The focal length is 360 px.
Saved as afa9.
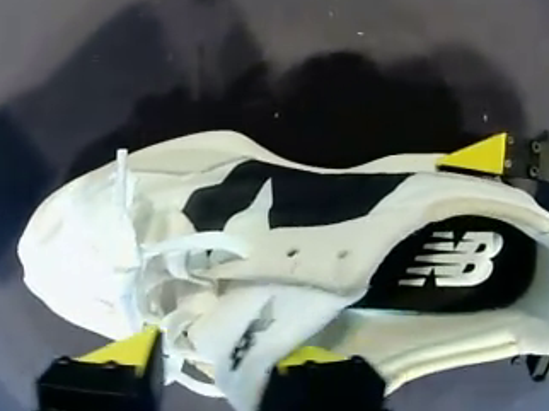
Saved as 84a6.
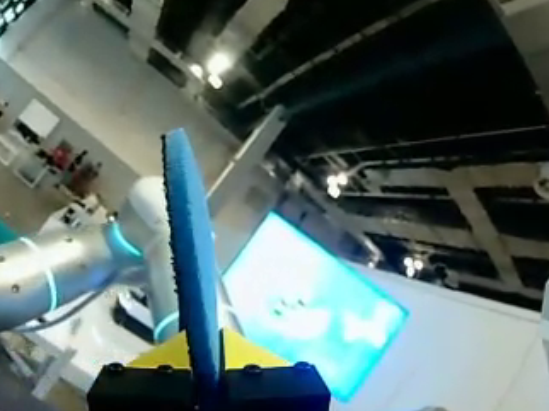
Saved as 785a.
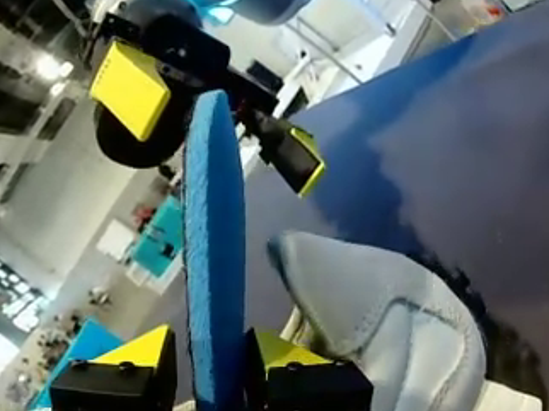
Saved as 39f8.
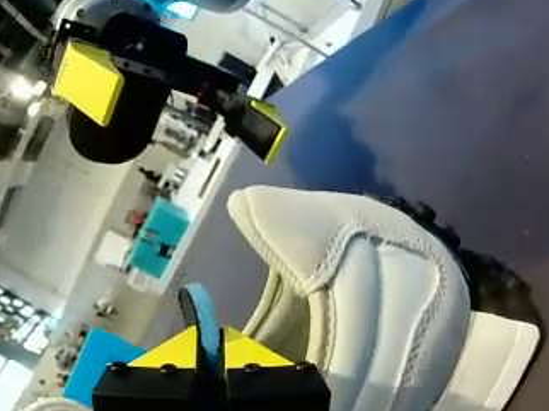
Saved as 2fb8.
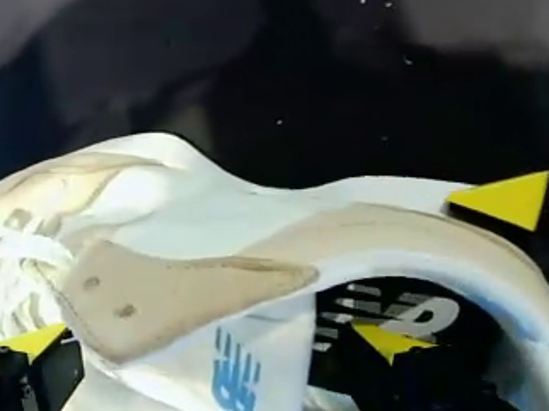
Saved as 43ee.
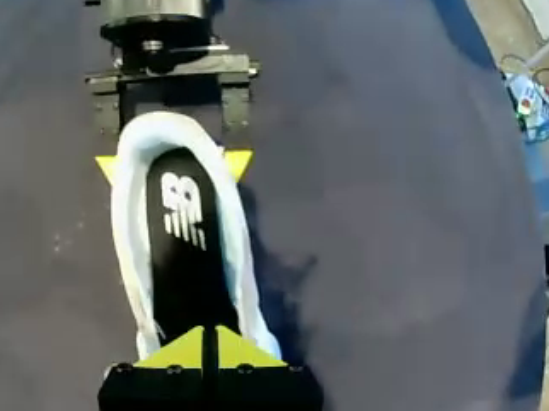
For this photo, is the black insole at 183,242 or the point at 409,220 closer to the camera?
the black insole at 183,242
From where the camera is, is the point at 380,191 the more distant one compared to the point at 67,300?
yep
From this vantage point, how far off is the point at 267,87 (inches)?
13.0 inches
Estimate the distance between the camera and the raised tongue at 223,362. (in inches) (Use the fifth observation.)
3.3 inches
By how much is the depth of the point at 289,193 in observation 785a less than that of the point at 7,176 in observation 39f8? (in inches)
214.3 inches
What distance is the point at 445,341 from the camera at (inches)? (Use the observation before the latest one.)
4.7 inches
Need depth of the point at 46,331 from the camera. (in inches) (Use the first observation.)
9.2 inches
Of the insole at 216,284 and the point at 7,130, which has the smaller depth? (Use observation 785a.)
the insole at 216,284
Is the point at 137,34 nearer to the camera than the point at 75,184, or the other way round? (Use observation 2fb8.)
the point at 75,184
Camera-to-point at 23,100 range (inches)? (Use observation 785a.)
227.2 inches
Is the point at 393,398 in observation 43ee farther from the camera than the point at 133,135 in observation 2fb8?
yep
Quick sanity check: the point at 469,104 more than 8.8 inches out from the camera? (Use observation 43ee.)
yep
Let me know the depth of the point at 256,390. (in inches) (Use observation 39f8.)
3.0 inches
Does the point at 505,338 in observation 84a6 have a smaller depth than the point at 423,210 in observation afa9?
nope
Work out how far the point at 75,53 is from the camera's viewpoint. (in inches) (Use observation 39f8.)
5.0 inches
